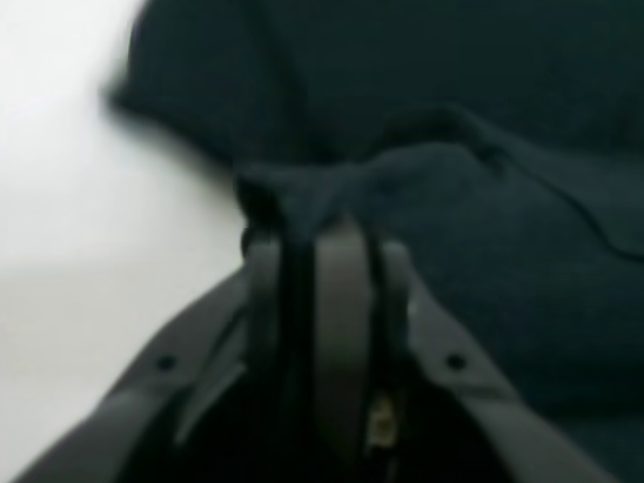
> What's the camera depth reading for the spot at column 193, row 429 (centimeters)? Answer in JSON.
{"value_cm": 8.2}
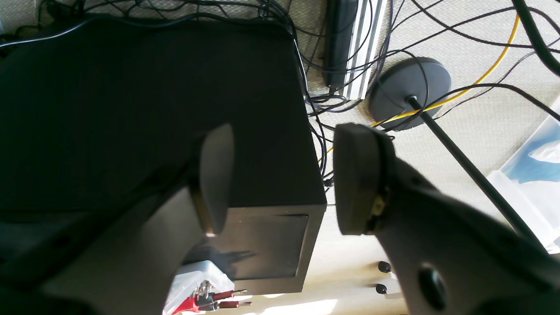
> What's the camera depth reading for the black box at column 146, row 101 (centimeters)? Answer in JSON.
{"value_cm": 32.9}
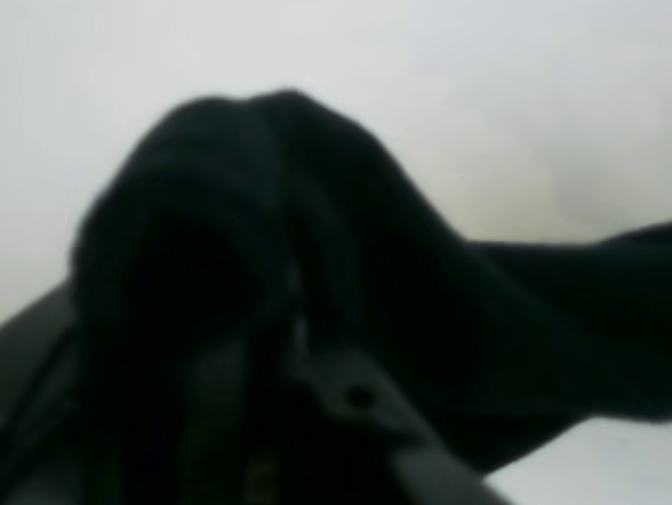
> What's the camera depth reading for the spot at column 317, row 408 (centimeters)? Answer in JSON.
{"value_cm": 8.9}
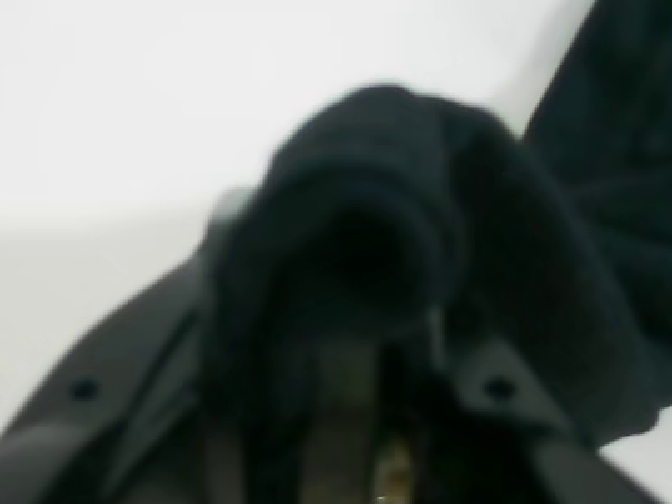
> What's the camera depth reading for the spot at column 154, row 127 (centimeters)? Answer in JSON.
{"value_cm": 19.8}
